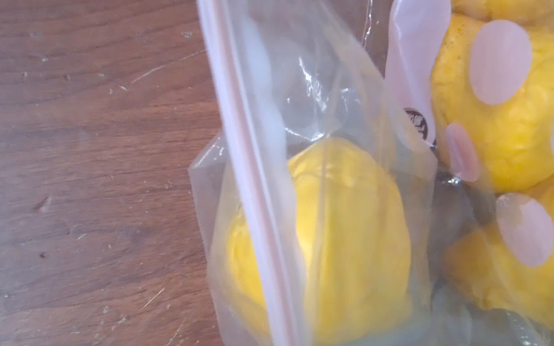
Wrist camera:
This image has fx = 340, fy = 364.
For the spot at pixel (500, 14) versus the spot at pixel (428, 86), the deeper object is the spot at pixel (428, 86).
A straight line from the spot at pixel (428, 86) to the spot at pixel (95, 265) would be 15.9 cm long.
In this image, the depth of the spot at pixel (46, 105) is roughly 13.7 cm.
